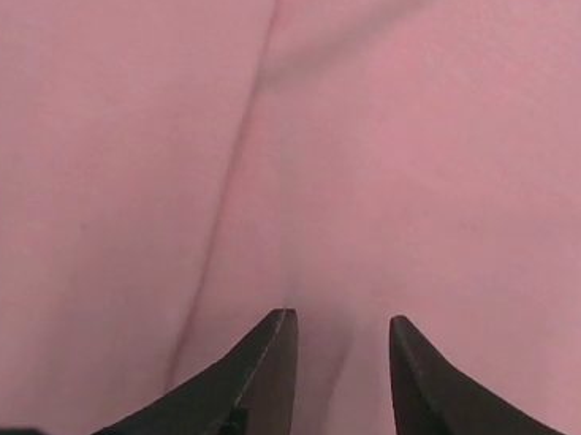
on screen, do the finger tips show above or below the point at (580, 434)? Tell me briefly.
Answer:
The finger tips appear above the point at (580, 434) in the image.
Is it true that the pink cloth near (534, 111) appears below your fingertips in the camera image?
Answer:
No.
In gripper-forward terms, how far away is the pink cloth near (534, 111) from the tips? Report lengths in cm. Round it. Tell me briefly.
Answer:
About 6 cm.
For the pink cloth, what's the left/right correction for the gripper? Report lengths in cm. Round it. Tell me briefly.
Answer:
That's 6 cm to the right.
